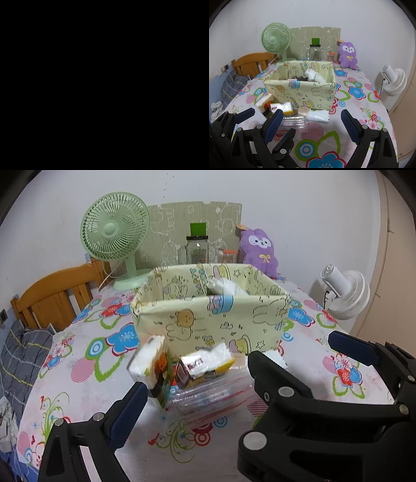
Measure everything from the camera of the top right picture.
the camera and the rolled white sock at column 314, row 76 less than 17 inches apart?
yes
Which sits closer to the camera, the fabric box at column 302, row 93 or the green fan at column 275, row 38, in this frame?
the fabric box
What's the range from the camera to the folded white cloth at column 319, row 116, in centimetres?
19.8 centimetres
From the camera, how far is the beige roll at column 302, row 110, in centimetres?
21.2 centimetres
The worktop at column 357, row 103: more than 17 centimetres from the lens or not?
yes
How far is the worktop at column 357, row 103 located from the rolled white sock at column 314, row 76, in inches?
7.0 inches
